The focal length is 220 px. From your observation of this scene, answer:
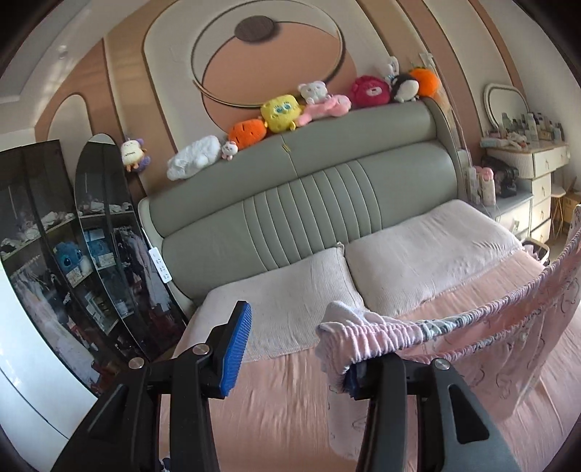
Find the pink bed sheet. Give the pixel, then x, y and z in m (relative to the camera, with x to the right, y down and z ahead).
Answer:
(283,410), at (-0.009, 0.409, 0.458)

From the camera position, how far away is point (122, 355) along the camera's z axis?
1170 millimetres

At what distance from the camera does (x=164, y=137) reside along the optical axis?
947mm

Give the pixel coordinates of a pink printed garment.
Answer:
(490, 327)

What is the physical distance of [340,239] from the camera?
902 millimetres

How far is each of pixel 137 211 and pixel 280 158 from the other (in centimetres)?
75.1

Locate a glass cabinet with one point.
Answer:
(73, 254)

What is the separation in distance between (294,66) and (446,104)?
0.789 m

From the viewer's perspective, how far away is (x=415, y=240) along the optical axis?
0.747 m

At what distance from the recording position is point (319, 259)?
2.848 ft

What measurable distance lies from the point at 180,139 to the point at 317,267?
923 mm

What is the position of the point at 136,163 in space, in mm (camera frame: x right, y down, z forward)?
(-768, -436, 893)

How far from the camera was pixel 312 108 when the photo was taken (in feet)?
2.695

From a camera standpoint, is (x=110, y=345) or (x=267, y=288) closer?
(x=267, y=288)

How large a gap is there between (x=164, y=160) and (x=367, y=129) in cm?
101.0

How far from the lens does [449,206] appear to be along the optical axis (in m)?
0.790

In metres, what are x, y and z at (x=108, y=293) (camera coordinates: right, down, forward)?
(-1.281, 0.322, 1.208)

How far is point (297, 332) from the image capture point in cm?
63.9

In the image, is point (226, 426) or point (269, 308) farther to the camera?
point (269, 308)

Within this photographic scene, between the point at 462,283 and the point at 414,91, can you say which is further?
the point at 414,91
